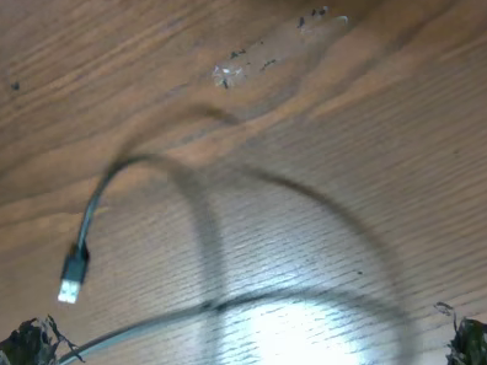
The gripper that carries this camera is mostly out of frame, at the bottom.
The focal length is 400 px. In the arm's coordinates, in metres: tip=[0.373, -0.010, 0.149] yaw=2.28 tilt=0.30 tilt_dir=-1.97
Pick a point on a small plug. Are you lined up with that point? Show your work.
Small plug: at (75, 267)
Going straight down, the gripper lands at: (278, 231)
Error right in the picture ≈ -0.140 m
Error up in the picture ≈ -0.031 m
Picture right, in the arm's axes = (cos(yaw), sin(yaw)) = (cos(2.28), sin(2.28)) = (-0.651, 0.759)
Picture up, in the arm's axes = (-sin(yaw), cos(yaw)) = (-0.759, -0.651)
Move = error right * picture right + error up * picture up = -0.140 * (-0.651, 0.759) + (-0.031) * (-0.759, -0.651) = (0.115, -0.086) m
Target = tip + move = (0.373, -0.010) + (0.115, -0.086) = (0.488, -0.096) m
Length of the move = sqrt(0.115^2 + (-0.086)^2) = 0.144 m
Lined up (within 0.02 m)? 0.144 >= 0.02, so no
